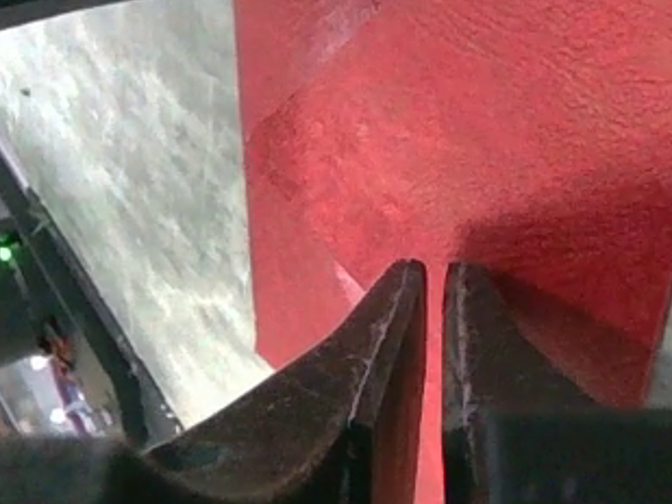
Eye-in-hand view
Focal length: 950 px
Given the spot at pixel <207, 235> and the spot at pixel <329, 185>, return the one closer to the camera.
I'd say the spot at pixel <329, 185>.
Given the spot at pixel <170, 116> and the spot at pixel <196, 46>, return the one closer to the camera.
I'd say the spot at pixel <196, 46>.
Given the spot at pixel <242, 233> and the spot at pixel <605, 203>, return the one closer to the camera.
I'd say the spot at pixel <605, 203>.
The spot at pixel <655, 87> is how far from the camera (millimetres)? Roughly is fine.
I'd estimate 101 mm.
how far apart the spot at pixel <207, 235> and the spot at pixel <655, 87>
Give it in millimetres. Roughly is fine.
~179 mm
